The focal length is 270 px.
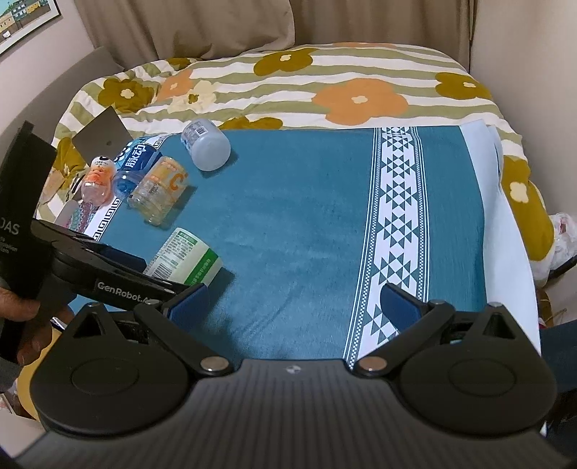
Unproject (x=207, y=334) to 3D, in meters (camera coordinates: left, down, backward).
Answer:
(0.084, 0.109, -0.241)

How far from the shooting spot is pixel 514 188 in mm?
365

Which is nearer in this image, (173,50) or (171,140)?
(171,140)

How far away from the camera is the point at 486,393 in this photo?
3.7 centimetres

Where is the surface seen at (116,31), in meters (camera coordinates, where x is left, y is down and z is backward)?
(1.098, -1.206, -1.073)

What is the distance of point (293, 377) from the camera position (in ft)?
0.175

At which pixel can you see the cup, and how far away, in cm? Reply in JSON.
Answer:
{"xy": [186, 262], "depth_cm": 22.1}

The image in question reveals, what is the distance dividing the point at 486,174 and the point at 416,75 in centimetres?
73.1

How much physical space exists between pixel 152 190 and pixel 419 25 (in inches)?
55.30

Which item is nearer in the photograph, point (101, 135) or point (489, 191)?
point (489, 191)

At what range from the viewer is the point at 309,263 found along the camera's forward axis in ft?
0.877

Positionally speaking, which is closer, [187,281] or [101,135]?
[187,281]

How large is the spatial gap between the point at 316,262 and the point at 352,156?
0.160 metres

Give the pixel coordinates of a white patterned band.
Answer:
(397, 217)

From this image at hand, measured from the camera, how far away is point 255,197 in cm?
33.3

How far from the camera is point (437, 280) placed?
227 mm

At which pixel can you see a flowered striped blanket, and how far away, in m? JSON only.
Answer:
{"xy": [325, 72], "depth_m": 0.854}

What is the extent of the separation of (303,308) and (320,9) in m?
1.377

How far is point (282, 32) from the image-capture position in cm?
106.4

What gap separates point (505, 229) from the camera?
18.3 cm
